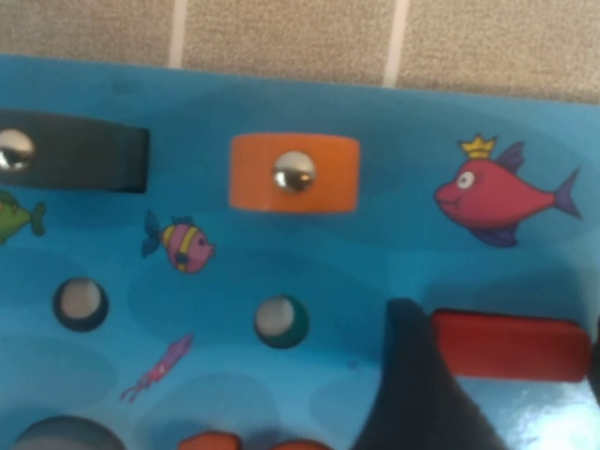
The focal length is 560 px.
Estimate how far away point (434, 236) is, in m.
0.126
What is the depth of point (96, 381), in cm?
13.1
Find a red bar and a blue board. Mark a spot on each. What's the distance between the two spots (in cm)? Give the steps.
Red bar: at (486, 346), depth ≈ 12.5 cm
Blue board: at (342, 262), depth ≈ 12.7 cm
Difference in the image plane ≈ 3.6 cm
Depth difference = 12.7 - 12.5 = 0.2 cm
Straight-line distance = √(difference in the image plane² + depth difference²) = √(3.6² + 0.2²) = 3.6 cm
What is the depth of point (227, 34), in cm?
12.9
